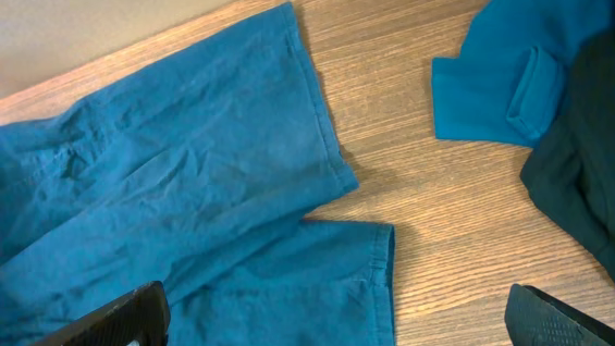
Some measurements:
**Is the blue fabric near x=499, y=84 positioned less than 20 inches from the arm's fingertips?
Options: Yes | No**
Yes

